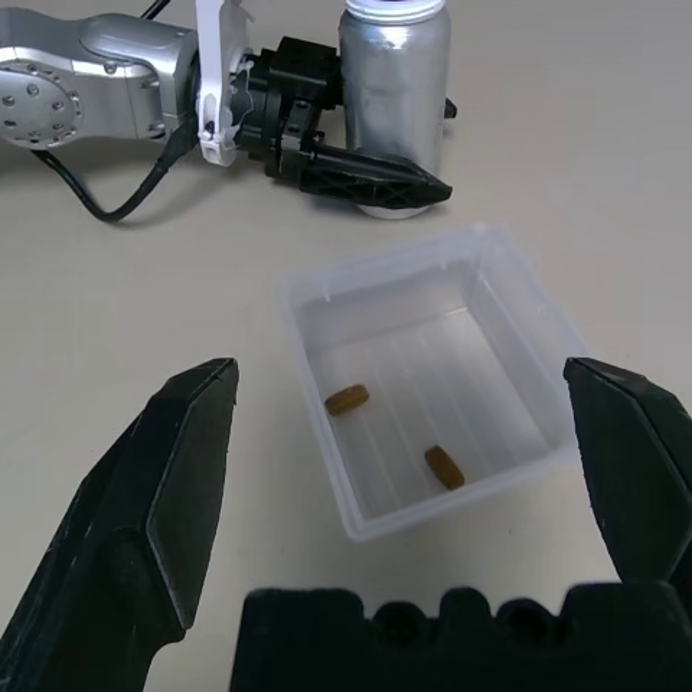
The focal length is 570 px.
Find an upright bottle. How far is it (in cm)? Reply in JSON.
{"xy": [394, 80], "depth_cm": 26.0}
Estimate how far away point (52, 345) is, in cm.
26.8
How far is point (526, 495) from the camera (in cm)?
21.4
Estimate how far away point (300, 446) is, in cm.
23.0
